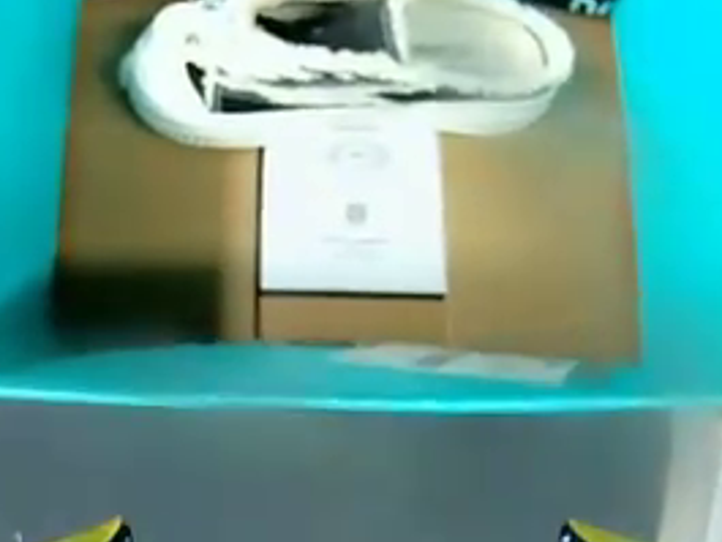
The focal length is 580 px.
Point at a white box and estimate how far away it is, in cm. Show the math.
Pixel: (352, 202)
Edge pixels: (260, 208), (442, 208)
Span in the image = 442 - 260 = 182 px
Physical span ≈ 11.4 cm
Depth = focal length * physical span / span in the image = 580 * 11.4 / 182 = 36.3 cm
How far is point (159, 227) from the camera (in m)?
0.349
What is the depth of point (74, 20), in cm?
33.1
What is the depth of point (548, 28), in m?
0.297
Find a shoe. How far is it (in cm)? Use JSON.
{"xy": [363, 28], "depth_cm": 27.9}
